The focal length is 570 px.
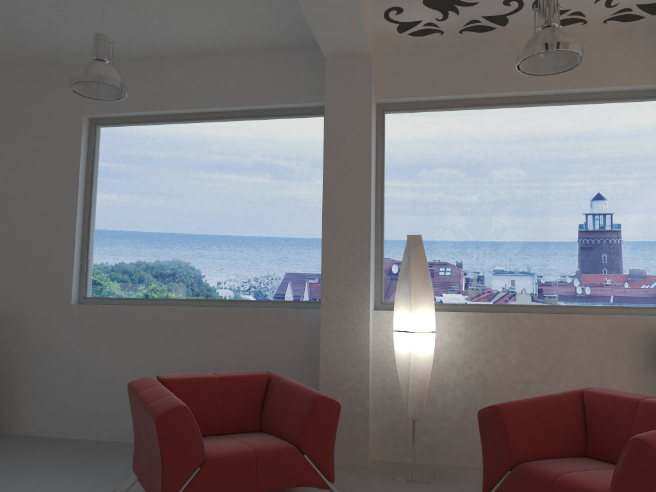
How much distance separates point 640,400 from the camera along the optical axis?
329 cm

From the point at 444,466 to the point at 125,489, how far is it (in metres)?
2.35

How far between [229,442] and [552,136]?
11.3ft

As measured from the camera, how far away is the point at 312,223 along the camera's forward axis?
501 cm

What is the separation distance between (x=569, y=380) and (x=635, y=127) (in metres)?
2.09

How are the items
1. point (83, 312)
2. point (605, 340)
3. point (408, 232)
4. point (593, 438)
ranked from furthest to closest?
1. point (83, 312)
2. point (408, 232)
3. point (605, 340)
4. point (593, 438)

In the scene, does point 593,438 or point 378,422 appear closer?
point 593,438

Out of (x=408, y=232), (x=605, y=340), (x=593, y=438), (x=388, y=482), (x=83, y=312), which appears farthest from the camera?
(x=83, y=312)

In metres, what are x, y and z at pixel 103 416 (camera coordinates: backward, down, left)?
(-5.07, 1.52, 2.01)

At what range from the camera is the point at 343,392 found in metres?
4.48

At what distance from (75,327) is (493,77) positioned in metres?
4.30

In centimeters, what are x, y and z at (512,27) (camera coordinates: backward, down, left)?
(-460, -177, -150)

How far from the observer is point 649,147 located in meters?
4.53

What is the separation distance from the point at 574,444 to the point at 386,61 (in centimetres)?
331

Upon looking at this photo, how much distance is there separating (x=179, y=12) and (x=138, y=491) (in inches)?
139

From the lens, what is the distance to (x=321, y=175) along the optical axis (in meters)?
5.04

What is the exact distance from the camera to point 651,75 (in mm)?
4465

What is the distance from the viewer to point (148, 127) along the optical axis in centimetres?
543

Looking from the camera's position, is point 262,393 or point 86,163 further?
point 86,163

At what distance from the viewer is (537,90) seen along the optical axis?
4.62 m

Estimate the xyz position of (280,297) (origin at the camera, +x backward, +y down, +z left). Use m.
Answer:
(-5.00, 0.45, 0.41)

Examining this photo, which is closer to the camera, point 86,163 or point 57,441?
point 57,441

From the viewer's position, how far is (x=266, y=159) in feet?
16.9
